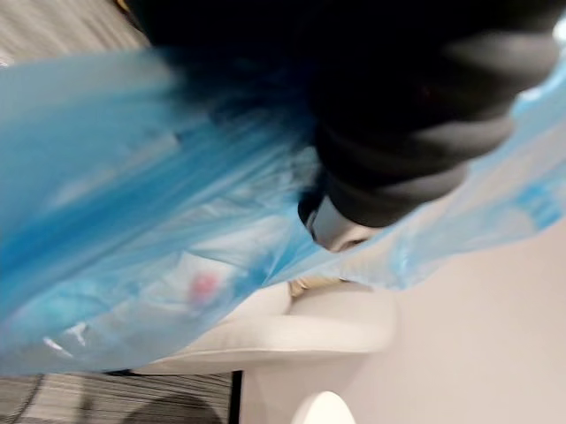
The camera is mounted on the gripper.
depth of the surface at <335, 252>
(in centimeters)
It's about 11.1 centimeters away.
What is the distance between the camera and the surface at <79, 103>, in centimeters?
The surface at <79, 103> sits about 6.6 centimeters away.
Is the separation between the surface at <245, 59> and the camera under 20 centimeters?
Yes
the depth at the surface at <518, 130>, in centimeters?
The depth is 16.3 centimeters.
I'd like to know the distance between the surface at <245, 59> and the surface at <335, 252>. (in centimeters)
It comes to 7.5 centimeters.
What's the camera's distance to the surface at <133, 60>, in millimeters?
About 69 millimeters from the camera.
